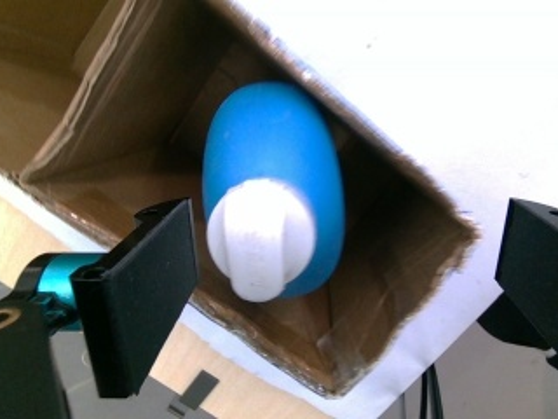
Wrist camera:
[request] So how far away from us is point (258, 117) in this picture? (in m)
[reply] Around 0.146 meters
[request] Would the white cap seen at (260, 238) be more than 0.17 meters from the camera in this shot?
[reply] No
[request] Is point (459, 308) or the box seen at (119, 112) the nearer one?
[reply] The box seen at (119, 112)
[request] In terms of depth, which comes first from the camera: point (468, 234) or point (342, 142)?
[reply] Point (468, 234)
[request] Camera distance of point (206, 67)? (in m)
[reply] Around 0.266 meters
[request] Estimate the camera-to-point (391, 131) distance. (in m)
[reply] Around 0.294 meters
